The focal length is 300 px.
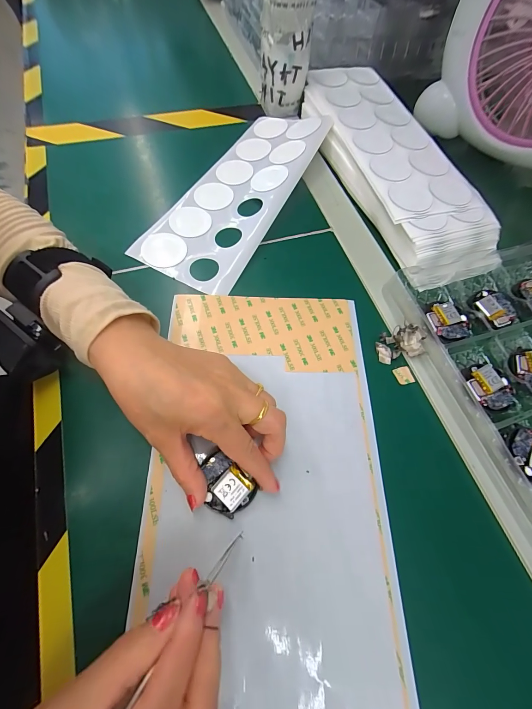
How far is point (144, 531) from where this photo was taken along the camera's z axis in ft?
0.658

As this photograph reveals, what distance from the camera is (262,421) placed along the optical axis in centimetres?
19.7

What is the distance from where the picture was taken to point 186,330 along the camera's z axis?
0.265 meters

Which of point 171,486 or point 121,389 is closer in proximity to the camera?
point 121,389

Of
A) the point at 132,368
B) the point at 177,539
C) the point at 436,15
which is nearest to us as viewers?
the point at 132,368

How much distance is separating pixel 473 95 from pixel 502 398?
396mm

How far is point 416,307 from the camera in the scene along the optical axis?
282mm

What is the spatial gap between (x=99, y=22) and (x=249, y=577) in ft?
3.747

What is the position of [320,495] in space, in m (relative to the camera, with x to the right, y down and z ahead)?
(0.039, 0.102, 0.218)

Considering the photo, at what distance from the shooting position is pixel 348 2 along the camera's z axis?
0.412 m

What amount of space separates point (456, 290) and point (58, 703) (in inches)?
15.40

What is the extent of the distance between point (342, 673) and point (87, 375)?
0.261m

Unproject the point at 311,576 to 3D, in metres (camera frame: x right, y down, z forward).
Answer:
(0.030, 0.145, 0.197)

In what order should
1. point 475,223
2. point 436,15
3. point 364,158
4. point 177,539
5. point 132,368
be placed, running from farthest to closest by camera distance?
point 436,15, point 364,158, point 475,223, point 177,539, point 132,368

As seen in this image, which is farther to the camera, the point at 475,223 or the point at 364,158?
the point at 364,158

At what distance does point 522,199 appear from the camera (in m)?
0.414

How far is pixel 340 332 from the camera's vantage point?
0.275 meters

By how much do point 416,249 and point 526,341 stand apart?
0.437ft

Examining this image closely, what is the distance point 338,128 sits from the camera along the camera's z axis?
1.182ft

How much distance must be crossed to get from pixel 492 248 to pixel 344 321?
0.605 ft

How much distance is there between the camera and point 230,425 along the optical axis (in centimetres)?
18.6

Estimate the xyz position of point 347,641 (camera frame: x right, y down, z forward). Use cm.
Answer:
(4.9, 17.2, 18.2)

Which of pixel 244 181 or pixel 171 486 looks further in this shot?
pixel 244 181
